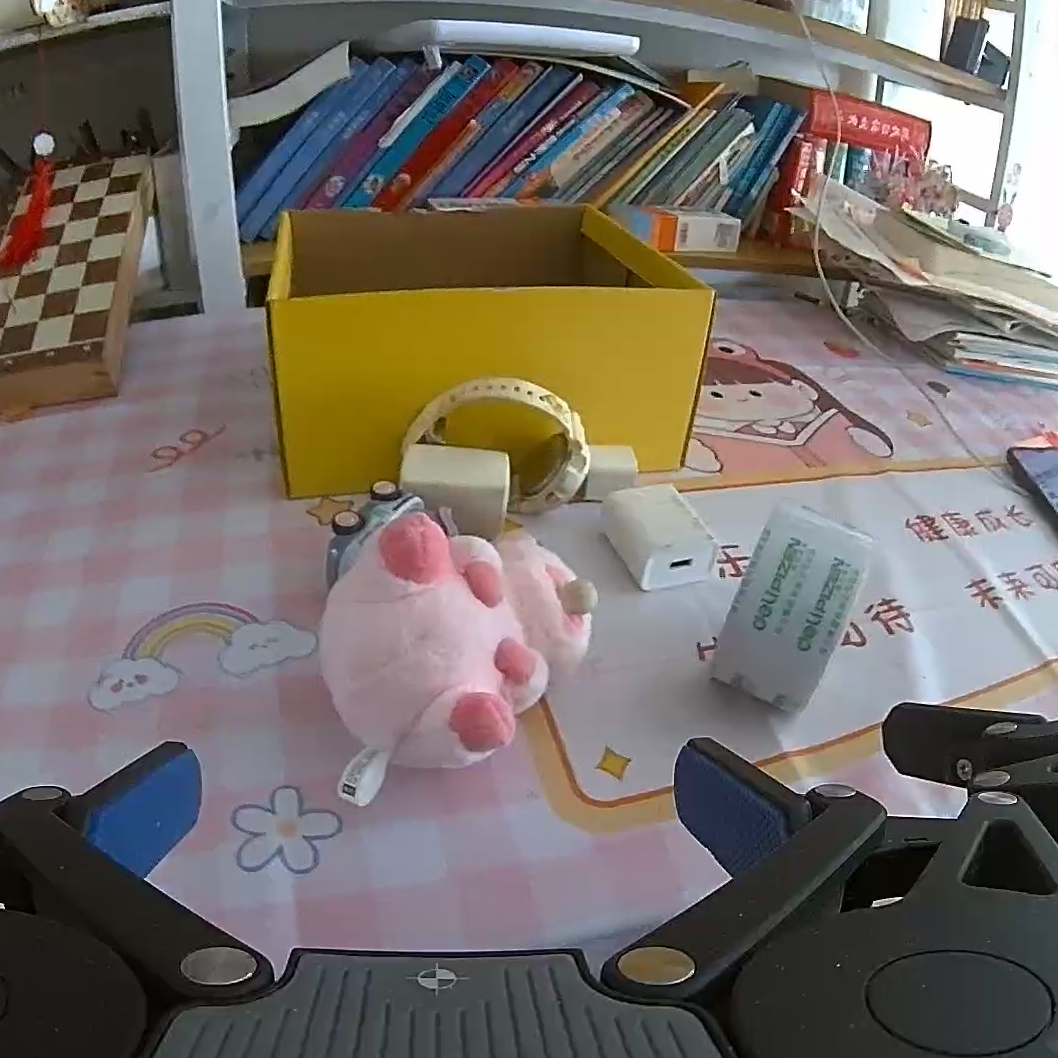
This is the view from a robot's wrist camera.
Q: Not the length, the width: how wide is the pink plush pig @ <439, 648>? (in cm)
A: 7.9 centimeters
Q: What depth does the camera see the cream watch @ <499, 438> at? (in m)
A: 0.390 meters
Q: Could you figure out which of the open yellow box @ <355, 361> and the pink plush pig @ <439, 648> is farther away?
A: The open yellow box
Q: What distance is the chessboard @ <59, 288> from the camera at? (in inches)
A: 20.0 inches
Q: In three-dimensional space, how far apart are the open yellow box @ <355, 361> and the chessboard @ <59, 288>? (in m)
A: 0.319 meters
